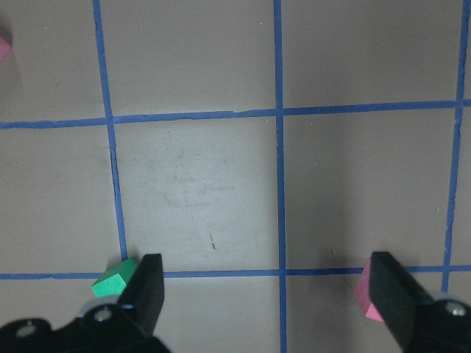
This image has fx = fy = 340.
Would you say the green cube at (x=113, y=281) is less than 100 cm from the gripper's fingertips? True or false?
true

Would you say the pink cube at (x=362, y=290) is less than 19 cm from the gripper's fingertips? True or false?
false

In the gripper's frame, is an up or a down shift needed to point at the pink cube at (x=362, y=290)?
down

